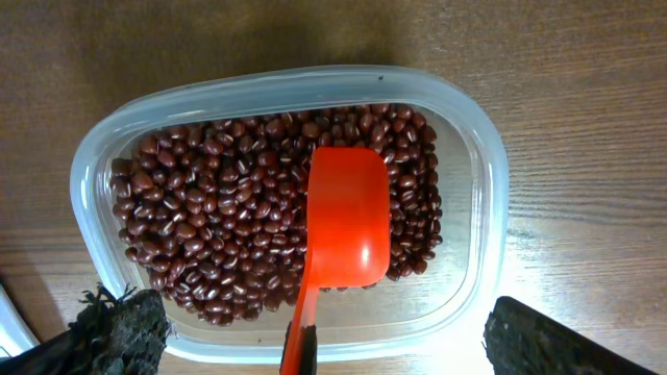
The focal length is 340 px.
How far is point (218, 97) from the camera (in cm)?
11.5
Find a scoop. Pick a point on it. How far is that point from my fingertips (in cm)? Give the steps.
Where the fingertips would meet: pixel (329, 310), depth ~ 9.5 cm
Scoop: pixel (348, 181), depth ~ 12.4 cm
Forward = object depth - fingertip depth = 12.4 - 9.5 = 2.9 cm
Right of the fingertips ~ 0.7 cm
Down from the fingertips ~ -3.7 cm
Distance = sqrt(forward**2 + right**2 + down**2) = sqrt(2.9**2 + 0.7**2 + (-3.7)**2) = 4.8 cm
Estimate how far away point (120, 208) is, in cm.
13.3
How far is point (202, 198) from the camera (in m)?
0.14
